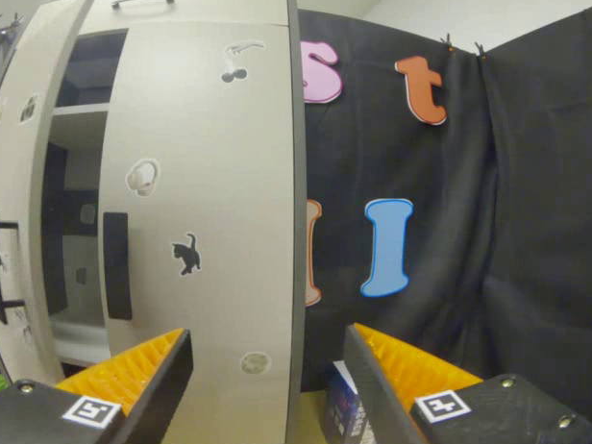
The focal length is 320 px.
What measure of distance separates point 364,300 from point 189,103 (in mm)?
752

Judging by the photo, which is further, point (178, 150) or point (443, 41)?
point (443, 41)

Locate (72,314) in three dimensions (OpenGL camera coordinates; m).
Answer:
(-0.505, -0.256, -0.542)

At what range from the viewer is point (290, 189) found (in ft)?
1.329

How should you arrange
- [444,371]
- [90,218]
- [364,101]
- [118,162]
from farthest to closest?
[364,101]
[90,218]
[118,162]
[444,371]

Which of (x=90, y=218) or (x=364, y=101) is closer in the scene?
(x=90, y=218)

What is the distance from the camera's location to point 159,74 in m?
0.361

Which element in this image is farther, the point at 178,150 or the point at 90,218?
the point at 90,218

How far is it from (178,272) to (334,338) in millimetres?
643

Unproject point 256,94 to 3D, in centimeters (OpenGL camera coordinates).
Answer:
(-5.3, 20.2, -39.2)

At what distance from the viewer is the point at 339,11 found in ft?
5.632

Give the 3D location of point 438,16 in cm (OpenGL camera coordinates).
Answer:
(75.8, 113.1, -108.7)

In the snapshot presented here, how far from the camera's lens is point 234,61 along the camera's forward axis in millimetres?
384

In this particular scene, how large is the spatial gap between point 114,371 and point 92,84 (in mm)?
725

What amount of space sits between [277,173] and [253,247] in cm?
11.5

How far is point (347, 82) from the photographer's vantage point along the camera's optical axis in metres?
0.790

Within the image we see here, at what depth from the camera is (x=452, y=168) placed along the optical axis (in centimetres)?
86.3

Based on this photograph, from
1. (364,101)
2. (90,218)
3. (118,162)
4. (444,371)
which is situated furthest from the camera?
(364,101)

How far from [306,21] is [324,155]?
505 millimetres

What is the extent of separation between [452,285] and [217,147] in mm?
875

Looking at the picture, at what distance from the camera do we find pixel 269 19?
0.396 metres

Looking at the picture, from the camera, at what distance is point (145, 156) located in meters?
0.361

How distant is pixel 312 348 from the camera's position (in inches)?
33.30
